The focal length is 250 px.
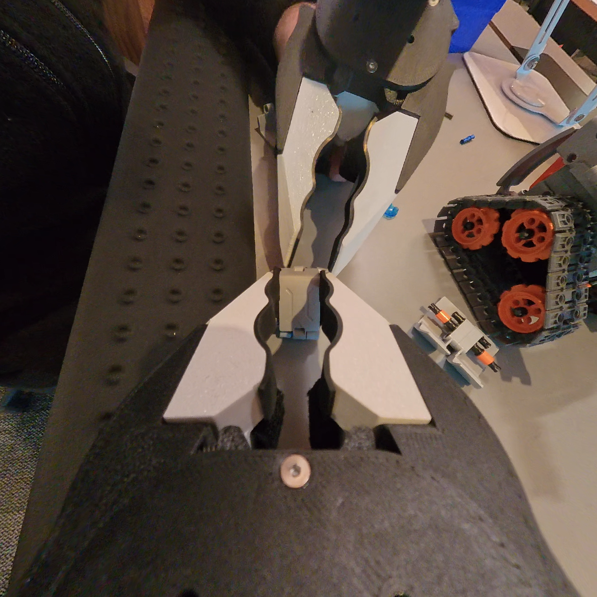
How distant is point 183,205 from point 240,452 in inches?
6.68

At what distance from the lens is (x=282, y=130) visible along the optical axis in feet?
0.456

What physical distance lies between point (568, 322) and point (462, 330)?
0.062 metres

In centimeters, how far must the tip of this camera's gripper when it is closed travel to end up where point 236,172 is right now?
10.8

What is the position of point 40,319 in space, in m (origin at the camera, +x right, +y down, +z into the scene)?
(-0.218, 0.017, 0.212)

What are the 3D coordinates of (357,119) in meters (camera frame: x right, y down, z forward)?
(0.038, -0.115, 0.161)

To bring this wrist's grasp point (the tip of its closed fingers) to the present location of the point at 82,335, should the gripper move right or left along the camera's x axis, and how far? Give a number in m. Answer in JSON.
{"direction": "left", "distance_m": 0.113}

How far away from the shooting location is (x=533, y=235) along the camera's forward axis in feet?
0.568

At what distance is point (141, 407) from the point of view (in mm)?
64

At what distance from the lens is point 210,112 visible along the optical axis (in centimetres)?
21.8

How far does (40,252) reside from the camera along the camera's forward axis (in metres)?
0.184

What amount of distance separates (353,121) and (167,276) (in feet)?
0.505

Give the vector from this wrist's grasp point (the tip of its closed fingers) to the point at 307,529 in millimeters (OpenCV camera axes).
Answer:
(1, 54, -110)

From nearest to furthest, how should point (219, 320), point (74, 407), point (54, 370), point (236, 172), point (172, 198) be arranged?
point (219, 320)
point (74, 407)
point (172, 198)
point (236, 172)
point (54, 370)

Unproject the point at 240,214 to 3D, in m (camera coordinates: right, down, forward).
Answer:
(-0.042, -0.062, 0.183)

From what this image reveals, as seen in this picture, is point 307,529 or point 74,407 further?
point 74,407

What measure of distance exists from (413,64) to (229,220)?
0.137 metres

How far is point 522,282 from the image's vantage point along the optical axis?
7.81 inches

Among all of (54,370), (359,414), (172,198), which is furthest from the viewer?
(54,370)

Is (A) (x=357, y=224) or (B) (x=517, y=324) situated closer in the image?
(A) (x=357, y=224)

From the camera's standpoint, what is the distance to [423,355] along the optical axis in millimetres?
81

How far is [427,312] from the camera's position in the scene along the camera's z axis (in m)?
0.198

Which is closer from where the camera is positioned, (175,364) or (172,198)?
(175,364)

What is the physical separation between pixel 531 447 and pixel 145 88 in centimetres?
40.6

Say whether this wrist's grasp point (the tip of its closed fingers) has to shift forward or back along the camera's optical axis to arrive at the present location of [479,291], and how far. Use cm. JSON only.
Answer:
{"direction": "forward", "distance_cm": 5.9}

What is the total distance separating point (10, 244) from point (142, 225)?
0.303ft

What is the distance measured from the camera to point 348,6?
0.127 meters
